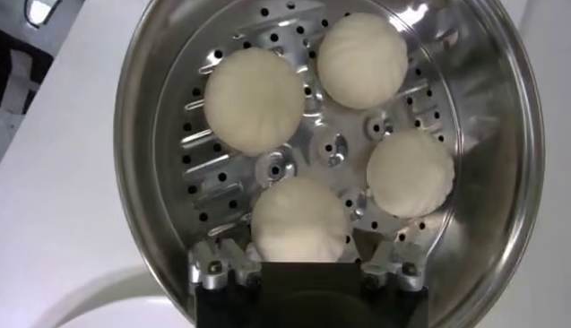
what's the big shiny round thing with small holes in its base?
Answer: It looks like a stainless-steel steamer.
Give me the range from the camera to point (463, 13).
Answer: 23.2 cm
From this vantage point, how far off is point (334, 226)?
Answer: 23.3 cm
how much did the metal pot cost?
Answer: can't tell from the photo
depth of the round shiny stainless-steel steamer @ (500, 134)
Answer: 23.9 cm
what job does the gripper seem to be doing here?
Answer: It seems to be placing food into a steamer or taking it out.
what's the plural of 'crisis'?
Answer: The plural of 'crisis' is 'crises'.
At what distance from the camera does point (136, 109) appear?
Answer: 15.6 cm
